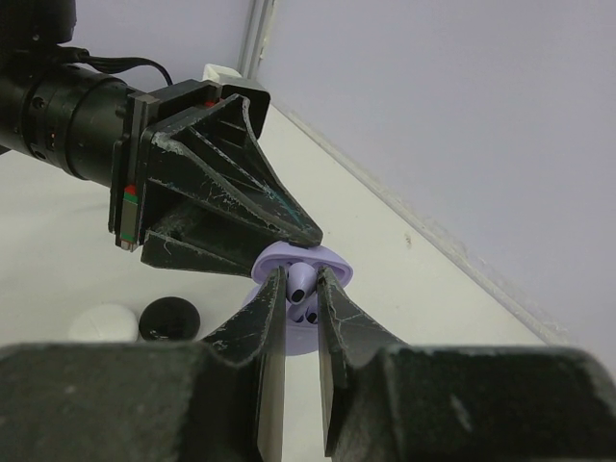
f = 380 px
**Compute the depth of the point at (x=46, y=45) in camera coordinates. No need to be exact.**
18 cm.

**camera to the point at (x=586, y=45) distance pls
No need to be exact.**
37 cm.

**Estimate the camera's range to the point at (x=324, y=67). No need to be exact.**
63 cm.

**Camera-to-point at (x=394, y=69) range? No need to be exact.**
54 cm.

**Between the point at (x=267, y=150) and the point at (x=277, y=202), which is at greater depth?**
The point at (x=267, y=150).

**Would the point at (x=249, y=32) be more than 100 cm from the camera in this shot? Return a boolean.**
False

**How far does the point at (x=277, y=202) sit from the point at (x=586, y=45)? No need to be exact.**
39 cm.

